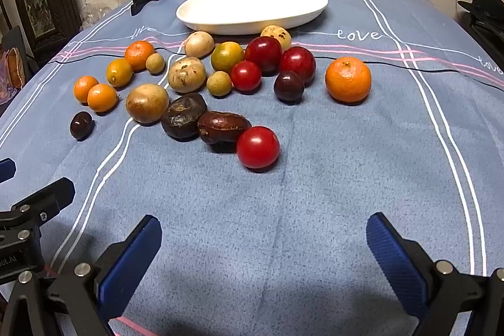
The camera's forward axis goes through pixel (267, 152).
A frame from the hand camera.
Question: Please provide the camera-relative position of the dark cherry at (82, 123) as an (x, y, z) triple in inches, using the convention x right, y down, z forward.
Answer: -7.9, -0.9, 8.5

